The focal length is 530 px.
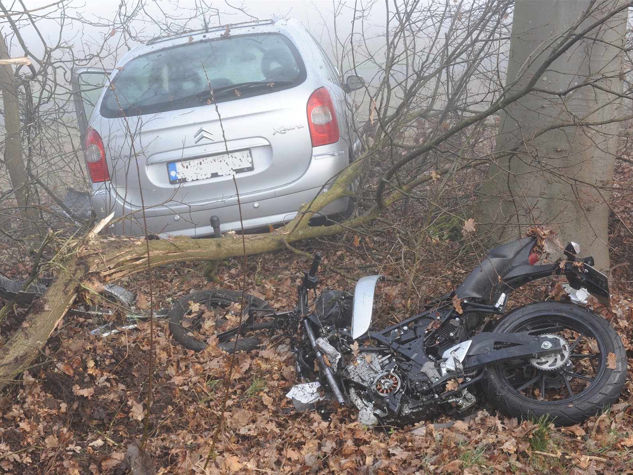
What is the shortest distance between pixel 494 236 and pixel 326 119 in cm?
167

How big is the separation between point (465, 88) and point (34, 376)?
16.4 ft

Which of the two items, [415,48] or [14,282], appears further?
[415,48]

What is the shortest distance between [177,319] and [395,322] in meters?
1.63

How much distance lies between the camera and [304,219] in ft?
15.1

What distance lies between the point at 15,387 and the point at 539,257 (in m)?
3.39

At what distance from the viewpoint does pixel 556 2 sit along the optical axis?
4.03 meters

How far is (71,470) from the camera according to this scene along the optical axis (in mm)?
2810

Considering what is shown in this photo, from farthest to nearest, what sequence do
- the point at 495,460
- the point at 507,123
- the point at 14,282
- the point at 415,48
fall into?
the point at 415,48
the point at 507,123
the point at 14,282
the point at 495,460

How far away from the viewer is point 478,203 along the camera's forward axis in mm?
4583

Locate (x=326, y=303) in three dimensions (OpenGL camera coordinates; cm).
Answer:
(6, -45, -363)

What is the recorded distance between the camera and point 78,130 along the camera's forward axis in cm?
656

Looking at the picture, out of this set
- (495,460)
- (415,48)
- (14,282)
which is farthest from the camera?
(415,48)

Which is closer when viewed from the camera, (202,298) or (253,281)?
(202,298)

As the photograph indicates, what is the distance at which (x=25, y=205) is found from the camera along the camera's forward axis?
536 cm

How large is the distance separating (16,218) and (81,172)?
5.47 ft

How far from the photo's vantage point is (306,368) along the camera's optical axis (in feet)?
11.5

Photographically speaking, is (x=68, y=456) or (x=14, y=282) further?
(x=14, y=282)

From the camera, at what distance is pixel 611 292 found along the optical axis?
4.17m

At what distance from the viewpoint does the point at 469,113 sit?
6.36m

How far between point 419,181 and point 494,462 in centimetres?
253

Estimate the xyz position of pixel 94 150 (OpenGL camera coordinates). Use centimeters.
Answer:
(-189, 74, -450)

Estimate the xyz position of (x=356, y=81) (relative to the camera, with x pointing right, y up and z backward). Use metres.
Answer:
(0.43, 1.67, -5.70)
